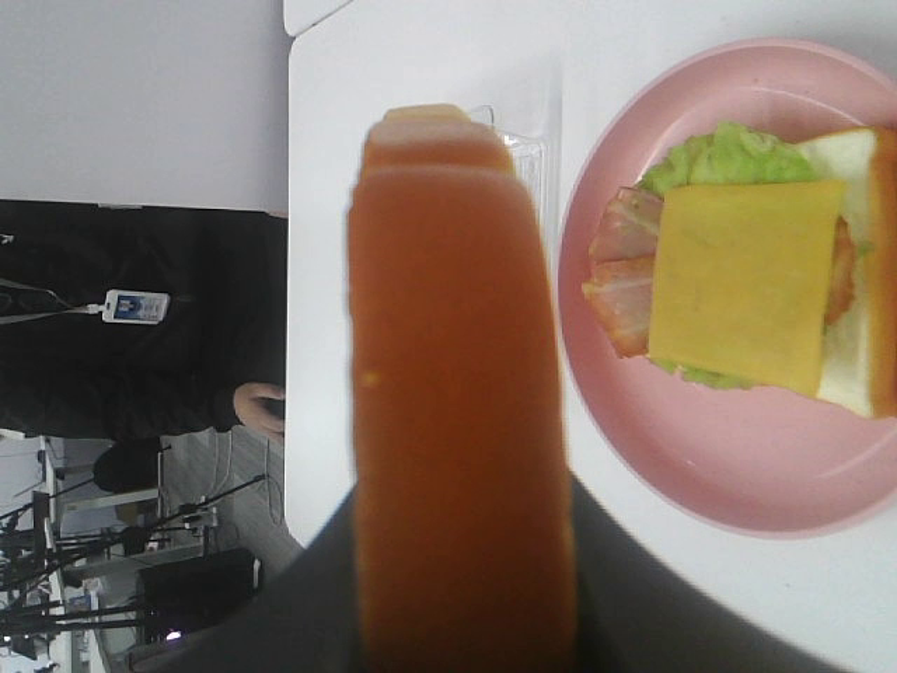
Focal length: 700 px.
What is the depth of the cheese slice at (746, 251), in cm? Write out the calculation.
True span ≈ 7.8 cm
Endpoints: (731, 374), (755, 185)
Span in pixels = sqrt((755 - 731)^2 + (374 - 185)^2) = 191 px
Distance from the camera = focal length * true span / span in pixels = 700 * 7.8 / 191 = 28.6 cm
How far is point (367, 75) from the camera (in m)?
0.646
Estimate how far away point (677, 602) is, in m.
0.071
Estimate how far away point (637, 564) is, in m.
0.079
